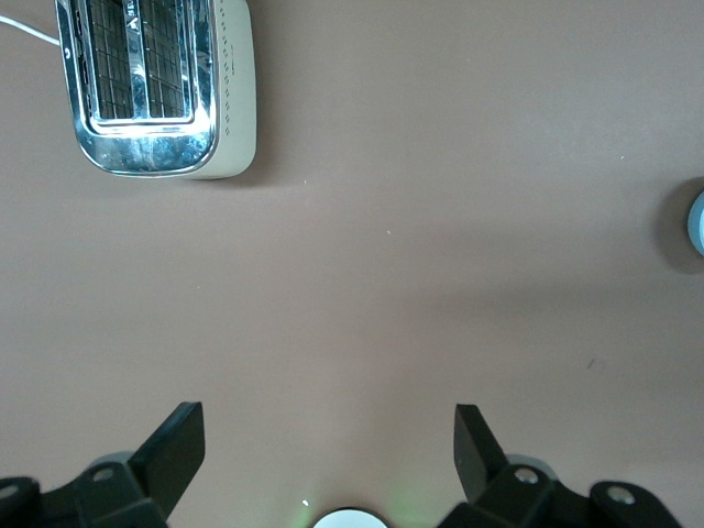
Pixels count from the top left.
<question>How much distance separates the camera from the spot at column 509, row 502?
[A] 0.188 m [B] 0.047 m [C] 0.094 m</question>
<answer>[C] 0.094 m</answer>
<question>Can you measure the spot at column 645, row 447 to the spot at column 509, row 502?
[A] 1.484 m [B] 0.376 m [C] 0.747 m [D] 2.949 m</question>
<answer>[C] 0.747 m</answer>
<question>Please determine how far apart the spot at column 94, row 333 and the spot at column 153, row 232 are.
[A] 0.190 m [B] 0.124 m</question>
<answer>[A] 0.190 m</answer>
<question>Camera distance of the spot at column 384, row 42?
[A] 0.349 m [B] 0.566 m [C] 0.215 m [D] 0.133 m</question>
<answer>[B] 0.566 m</answer>
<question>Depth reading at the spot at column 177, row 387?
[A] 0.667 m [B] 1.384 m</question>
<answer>[A] 0.667 m</answer>
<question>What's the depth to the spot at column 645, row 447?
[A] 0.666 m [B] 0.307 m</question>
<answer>[A] 0.666 m</answer>
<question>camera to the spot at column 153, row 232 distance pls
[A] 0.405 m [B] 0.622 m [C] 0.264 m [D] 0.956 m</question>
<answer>[B] 0.622 m</answer>
